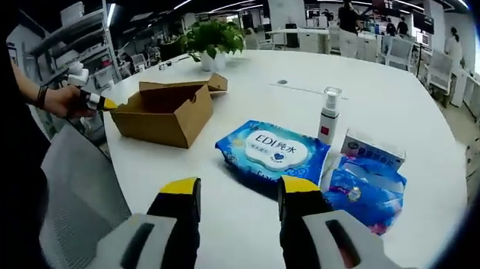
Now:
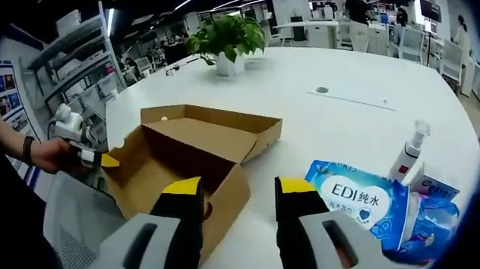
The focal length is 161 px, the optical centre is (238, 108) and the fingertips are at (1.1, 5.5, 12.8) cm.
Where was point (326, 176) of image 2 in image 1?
[255, 131]
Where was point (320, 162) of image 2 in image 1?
[253, 121]
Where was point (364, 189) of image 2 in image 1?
[283, 141]
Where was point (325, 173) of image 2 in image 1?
[255, 129]
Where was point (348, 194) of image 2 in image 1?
[268, 141]
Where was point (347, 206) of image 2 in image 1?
[264, 149]
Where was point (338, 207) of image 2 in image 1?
[257, 148]
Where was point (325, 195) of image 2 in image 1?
[249, 141]
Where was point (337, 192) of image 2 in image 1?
[259, 139]
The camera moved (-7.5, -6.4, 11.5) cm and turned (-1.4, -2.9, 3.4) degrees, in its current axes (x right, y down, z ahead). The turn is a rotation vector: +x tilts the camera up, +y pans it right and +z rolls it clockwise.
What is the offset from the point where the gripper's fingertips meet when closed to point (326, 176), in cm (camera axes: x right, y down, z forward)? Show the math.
In image 1: (255, 131)
Lens distortion: too large to triangulate
Depth by eye ≈ 18.6 cm
Right of the camera ≈ 12.4 cm
Down from the camera ≈ 9.6 cm
From the fingertips = (right, down, depth) - fingertips = (12.4, 9.6, 18.6) - (1.1, 5.5, 12.8) = (11.3, 4.1, 5.8) cm
Would the fingertips close on that exact spot? no
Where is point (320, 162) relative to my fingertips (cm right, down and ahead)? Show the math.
In image 1: (253, 121)
Lens distortion: too large to triangulate
Depth by eye ≈ 21.0 cm
Right of the camera ≈ 12.3 cm
Down from the camera ≈ 8.1 cm
From the fingertips = (right, down, depth) - fingertips = (12.3, 8.1, 21.0) - (1.1, 5.5, 12.8) = (11.2, 2.6, 8.2) cm
Would the fingertips close on that exact spot? no
